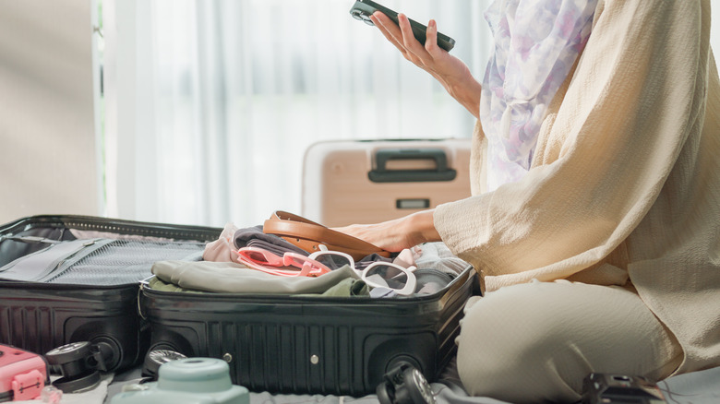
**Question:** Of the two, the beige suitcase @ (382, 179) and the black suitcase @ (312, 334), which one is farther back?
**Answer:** The beige suitcase.

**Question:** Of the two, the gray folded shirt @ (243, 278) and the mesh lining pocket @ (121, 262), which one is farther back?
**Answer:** The mesh lining pocket.

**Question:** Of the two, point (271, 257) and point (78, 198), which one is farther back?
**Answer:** Point (78, 198).

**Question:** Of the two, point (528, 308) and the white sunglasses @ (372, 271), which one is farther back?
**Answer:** The white sunglasses @ (372, 271).

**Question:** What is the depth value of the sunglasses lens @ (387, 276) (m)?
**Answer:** ~1.22 metres.

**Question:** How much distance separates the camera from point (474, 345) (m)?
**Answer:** ~1.09 metres.

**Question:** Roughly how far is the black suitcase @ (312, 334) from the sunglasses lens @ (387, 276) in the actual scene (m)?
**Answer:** ~0.17 metres.

